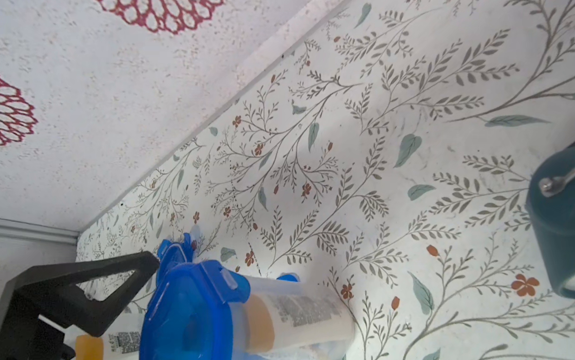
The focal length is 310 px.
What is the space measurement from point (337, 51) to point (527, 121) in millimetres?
220

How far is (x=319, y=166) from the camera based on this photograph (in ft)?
1.129

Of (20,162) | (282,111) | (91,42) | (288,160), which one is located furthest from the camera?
(20,162)

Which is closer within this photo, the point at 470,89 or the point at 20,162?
the point at 470,89

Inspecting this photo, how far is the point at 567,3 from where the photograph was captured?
218 mm

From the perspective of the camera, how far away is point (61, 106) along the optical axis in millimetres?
538

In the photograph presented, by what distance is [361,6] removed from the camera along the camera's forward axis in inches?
14.35

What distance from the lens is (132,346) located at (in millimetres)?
370

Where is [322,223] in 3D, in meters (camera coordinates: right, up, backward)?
(0.038, -0.042, -0.319)

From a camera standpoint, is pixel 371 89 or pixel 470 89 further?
pixel 371 89

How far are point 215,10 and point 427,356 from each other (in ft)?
1.433

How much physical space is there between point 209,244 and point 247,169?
112 mm

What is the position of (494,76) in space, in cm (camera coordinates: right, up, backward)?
(16.5, 7.6, -24.0)

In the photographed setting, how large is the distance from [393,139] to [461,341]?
0.168 meters

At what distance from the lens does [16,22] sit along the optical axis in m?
0.426

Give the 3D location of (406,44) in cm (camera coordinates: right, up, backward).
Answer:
(11.8, 12.3, -30.8)

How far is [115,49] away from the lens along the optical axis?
0.467m

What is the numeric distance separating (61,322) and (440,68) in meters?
0.348

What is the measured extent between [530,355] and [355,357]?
13.1 centimetres

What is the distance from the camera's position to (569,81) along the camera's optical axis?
20.3 centimetres

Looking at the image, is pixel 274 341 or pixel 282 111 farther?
pixel 282 111

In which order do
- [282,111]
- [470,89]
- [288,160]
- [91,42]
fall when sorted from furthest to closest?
1. [91,42]
2. [282,111]
3. [288,160]
4. [470,89]

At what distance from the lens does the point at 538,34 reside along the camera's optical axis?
0.742 feet
